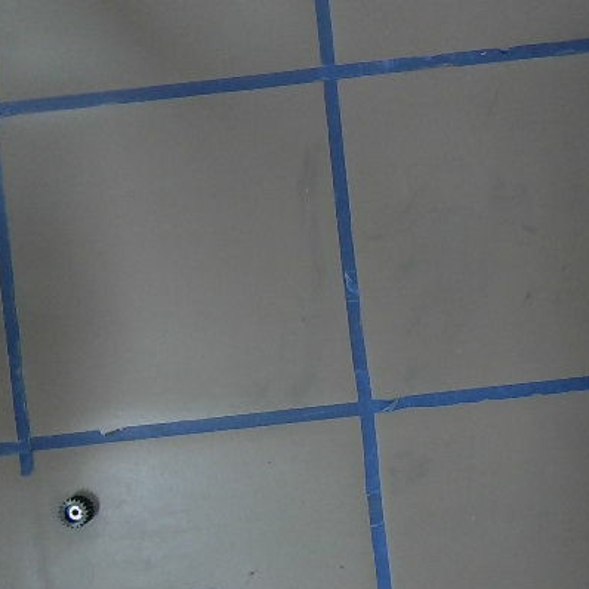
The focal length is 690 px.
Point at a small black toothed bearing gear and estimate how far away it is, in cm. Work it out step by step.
Location: (79, 509)
Edges: (64, 524), (92, 496)
Span in pixels = sqrt((92 - 64)^2 + (524 - 496)^2) = 40 px
True span: about 2.7 cm
Depth = focal length * true span / span in pixels = 690 * 2.7 / 40 = 46.6 cm
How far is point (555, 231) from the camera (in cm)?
49.1
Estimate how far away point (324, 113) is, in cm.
48.8
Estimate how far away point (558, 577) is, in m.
0.497
